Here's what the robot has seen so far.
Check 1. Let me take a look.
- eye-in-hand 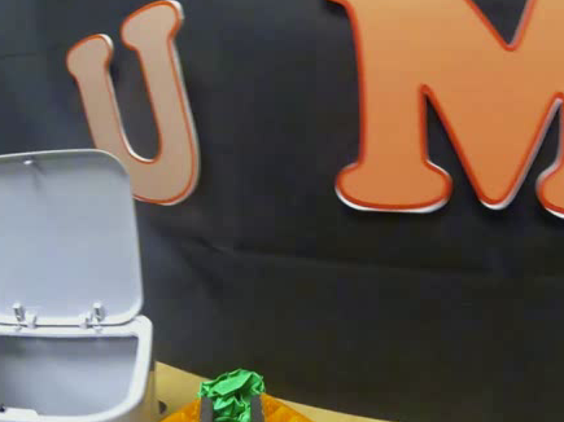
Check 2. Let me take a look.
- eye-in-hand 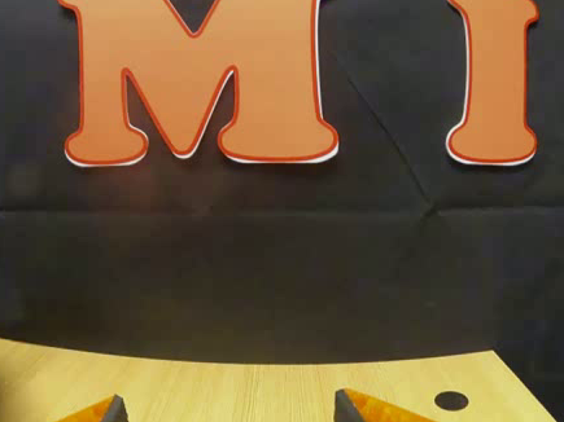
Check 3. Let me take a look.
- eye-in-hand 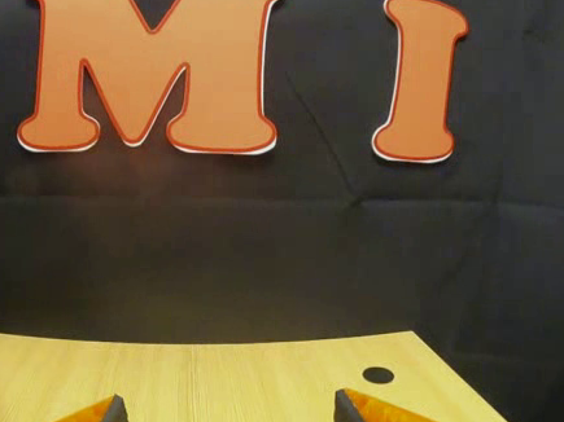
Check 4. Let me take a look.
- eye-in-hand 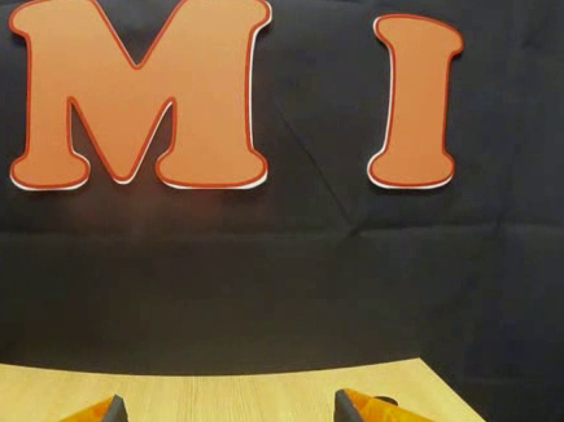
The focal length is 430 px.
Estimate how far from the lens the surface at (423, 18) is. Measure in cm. The camera depth at the surface at (423, 18) is 53.7 cm.
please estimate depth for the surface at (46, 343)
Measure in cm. From the lens, the surface at (46, 343) is about 57.7 cm away.
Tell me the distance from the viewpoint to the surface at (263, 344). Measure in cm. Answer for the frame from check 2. The surface at (263, 344) is at a depth of 61.9 cm.
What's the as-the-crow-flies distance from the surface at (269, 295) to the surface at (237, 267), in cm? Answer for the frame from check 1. Measured point to point, the surface at (269, 295) and the surface at (237, 267) are 6.0 cm apart.
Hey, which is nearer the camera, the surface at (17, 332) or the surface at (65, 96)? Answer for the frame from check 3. Weighing the surface at (17, 332) against the surface at (65, 96) for camera distance, the nearer is the surface at (65, 96).
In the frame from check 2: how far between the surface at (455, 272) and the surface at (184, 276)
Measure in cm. The real-world distance between the surface at (455, 272) and the surface at (184, 276) is approximately 39.8 cm.
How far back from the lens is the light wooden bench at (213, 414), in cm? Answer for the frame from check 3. The depth of the light wooden bench at (213, 414) is 49.7 cm.
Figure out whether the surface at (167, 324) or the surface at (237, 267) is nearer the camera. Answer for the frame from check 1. Comparing how far the surface at (237, 267) and the surface at (167, 324) are from the camera, the nearer is the surface at (237, 267).
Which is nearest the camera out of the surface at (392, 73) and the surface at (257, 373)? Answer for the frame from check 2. Of the surface at (392, 73) and the surface at (257, 373), the camera is closer to the surface at (392, 73).
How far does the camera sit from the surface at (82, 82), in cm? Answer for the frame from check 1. The surface at (82, 82) lies at roughly 59.4 cm from the camera.
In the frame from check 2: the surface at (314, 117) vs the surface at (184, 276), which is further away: Ranking the surface at (314, 117) and the surface at (184, 276) by depth, the farther comes out as the surface at (184, 276).
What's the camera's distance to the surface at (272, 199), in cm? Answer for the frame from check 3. The surface at (272, 199) sits 59.7 cm from the camera.
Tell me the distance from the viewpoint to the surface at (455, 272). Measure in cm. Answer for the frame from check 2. Along the camera's viewing axis, the surface at (455, 272) is 57.5 cm out.
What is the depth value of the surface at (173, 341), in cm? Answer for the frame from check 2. Seen from the camera, the surface at (173, 341) lies at a depth of 61.8 cm.
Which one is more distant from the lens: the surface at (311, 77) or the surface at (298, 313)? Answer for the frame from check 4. Between the surface at (311, 77) and the surface at (298, 313), the object deeper in the scene is the surface at (298, 313).
